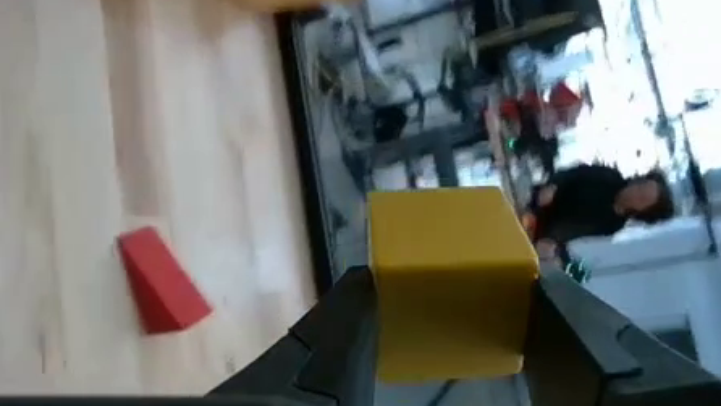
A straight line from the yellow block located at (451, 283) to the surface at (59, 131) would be 25.5 cm long.
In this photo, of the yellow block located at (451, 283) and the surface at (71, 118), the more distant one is the surface at (71, 118).
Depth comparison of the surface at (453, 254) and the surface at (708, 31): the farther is the surface at (708, 31).
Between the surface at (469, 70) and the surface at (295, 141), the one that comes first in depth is the surface at (295, 141).
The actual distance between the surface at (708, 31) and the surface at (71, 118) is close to 453.4 cm.
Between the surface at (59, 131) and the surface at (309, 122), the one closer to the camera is the surface at (59, 131).
